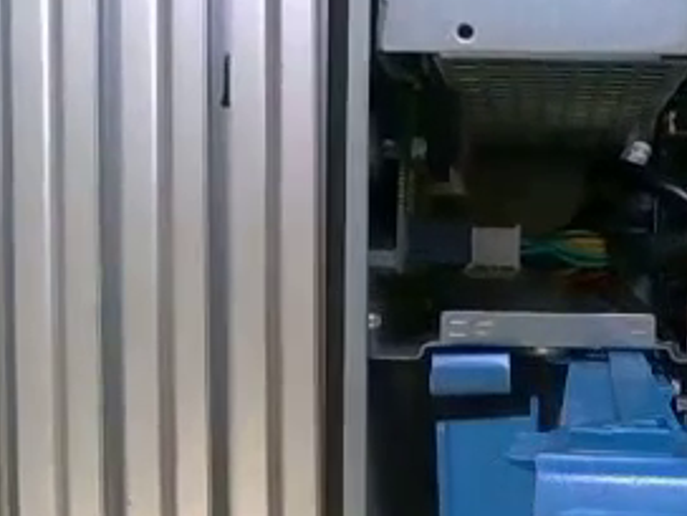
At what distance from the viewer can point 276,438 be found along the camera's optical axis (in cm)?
36.9

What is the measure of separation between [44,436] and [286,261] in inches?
4.23

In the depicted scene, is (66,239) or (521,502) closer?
(521,502)

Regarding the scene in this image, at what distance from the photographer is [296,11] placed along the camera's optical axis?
14.69 inches

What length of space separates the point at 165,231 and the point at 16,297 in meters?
0.058

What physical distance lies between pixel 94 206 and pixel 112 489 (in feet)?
0.335

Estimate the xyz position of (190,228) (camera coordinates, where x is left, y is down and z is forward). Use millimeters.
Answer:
(53, -10, 377)

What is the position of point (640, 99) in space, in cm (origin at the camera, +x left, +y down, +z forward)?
(-7.1, -3.8, 23.5)

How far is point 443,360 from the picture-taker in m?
0.202

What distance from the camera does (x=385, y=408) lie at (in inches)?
8.21

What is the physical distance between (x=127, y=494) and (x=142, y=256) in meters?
0.086

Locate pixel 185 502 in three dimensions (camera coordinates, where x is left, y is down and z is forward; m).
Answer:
(0.056, 0.088, 0.373)

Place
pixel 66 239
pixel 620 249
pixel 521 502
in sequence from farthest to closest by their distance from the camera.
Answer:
pixel 66 239, pixel 620 249, pixel 521 502

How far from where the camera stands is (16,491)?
0.383m

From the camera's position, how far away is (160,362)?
37.6 centimetres

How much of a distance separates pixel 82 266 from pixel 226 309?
2.11 inches

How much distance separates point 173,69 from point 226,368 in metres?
0.109

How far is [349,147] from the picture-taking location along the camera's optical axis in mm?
193

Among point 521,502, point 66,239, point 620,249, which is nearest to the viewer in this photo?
point 521,502

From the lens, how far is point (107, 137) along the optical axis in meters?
0.382

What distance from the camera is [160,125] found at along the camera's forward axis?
0.379 metres
